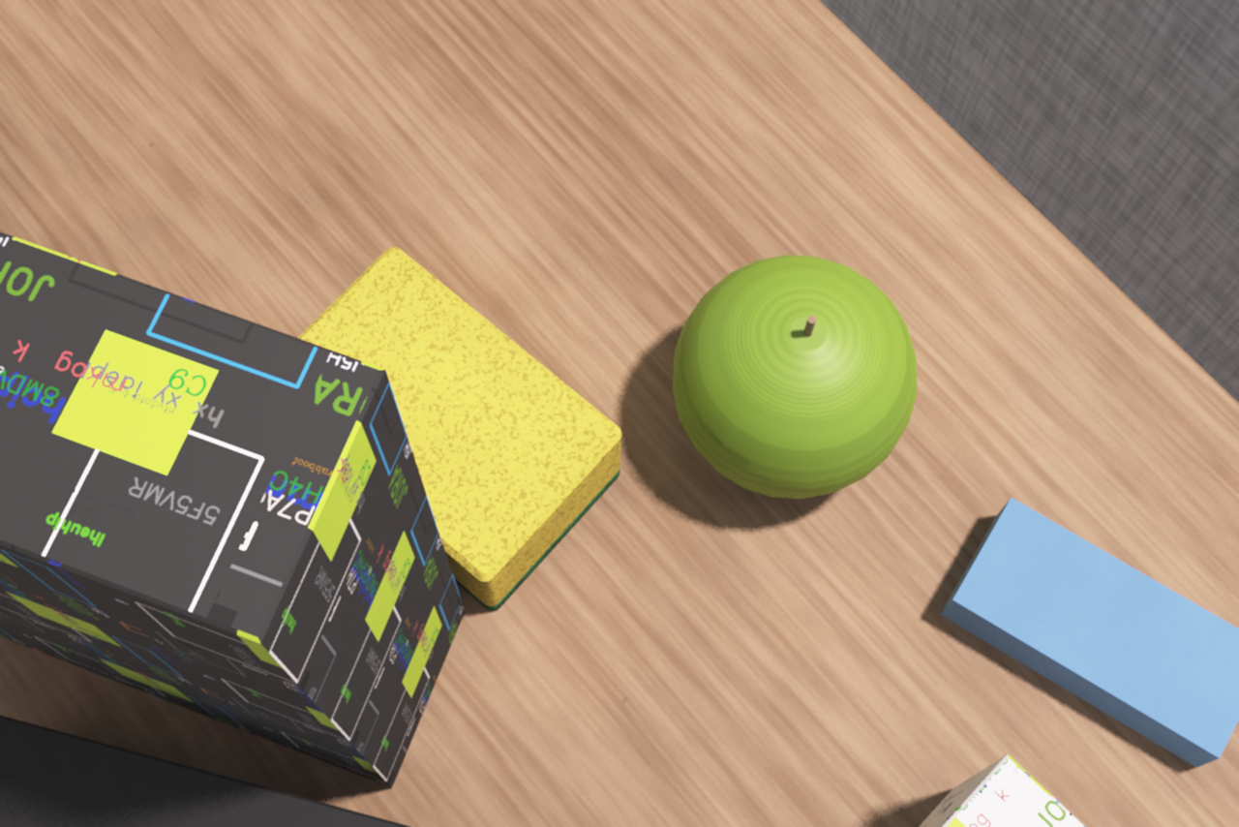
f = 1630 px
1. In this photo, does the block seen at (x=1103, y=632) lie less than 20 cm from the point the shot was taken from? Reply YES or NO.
NO.
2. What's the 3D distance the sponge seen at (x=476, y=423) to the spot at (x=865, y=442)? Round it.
They're about 12 cm apart.
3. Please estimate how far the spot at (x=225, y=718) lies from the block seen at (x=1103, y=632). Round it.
My estimate is 26 cm.
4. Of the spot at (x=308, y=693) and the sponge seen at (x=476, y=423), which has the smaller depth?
The spot at (x=308, y=693) sits closer.
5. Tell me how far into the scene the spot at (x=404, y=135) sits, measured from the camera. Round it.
The depth is 57 cm.
